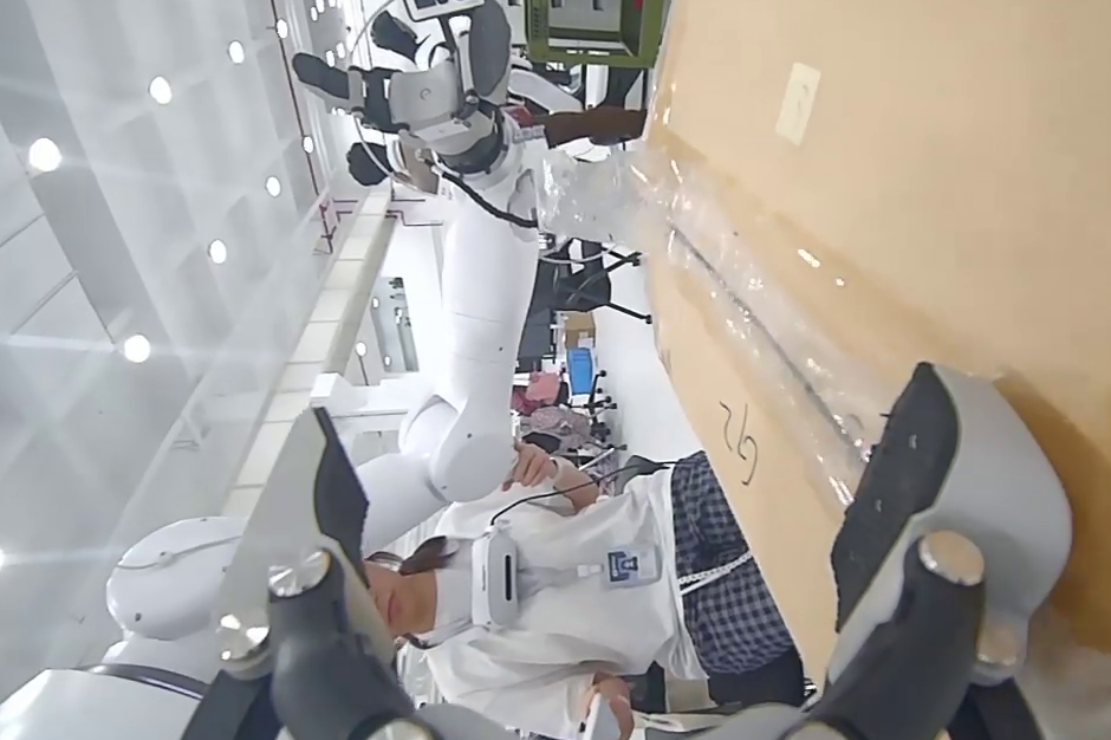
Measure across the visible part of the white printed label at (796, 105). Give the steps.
Physical size ~ 2.1 cm
Edges: (787, 140), (808, 66)
Size in the image = sqrt((808 - 787)**2 + (140 - 66)**2) = 77 px
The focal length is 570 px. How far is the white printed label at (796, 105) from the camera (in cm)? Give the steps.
Distance = focal length * physical size / size in the image = 570 * 2.1 / 77 = 15.5 cm
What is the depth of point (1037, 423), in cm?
8.8
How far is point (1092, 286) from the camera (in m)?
0.078
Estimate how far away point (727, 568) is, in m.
0.921
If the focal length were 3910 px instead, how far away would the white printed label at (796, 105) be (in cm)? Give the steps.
Distance = focal length * physical size / size in the image = 3910 * 2.1 / 77 = 106.6 cm
